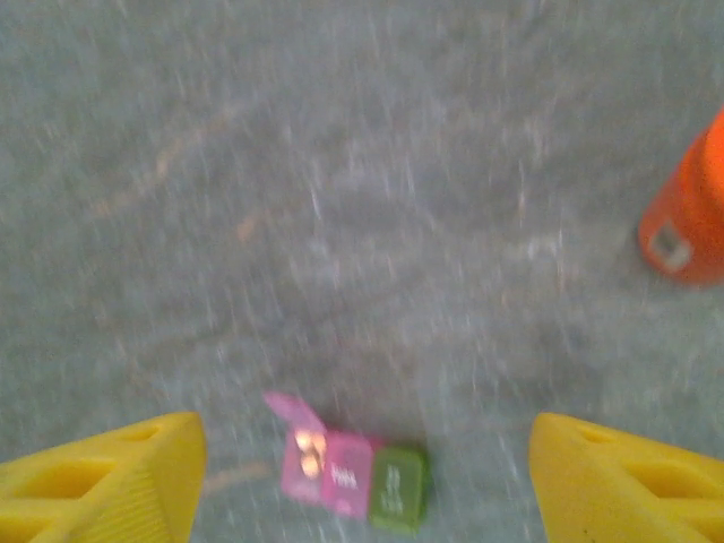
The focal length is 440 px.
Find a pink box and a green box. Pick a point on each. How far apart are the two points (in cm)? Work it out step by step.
Pink box: at (328, 463), depth ≈ 25.2 cm
Green box: at (401, 468), depth ≈ 23.4 cm
Gap across the image ≈ 4.0 cm
Depth gap = 25.2 - 23.4 = 1.8 cm
Distance = sqrt(gap across the image^2 + depth gap^2) = sqrt(4.0^2 + 1.8^2) = 4.4 cm
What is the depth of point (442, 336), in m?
0.26
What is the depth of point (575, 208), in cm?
24.3
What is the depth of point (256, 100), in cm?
34.7
